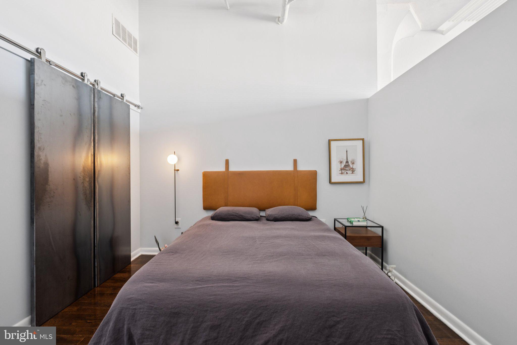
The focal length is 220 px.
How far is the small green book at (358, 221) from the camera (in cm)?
284.6
